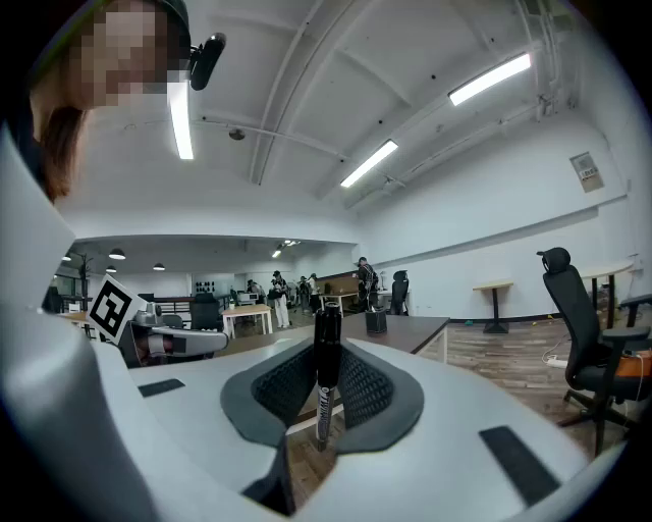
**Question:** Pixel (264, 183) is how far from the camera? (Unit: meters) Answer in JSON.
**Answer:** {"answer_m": 3.11}

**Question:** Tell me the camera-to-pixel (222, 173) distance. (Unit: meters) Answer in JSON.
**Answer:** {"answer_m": 2.68}

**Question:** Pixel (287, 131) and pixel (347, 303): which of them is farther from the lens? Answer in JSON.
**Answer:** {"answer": "pixel (347, 303)"}

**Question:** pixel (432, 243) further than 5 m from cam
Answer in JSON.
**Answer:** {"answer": false}

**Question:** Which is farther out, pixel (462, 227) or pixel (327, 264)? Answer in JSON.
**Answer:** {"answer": "pixel (327, 264)"}

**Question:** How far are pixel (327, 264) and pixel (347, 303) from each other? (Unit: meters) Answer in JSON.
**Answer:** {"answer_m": 1.82}

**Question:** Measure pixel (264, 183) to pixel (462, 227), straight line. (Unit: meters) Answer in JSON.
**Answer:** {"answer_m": 4.09}

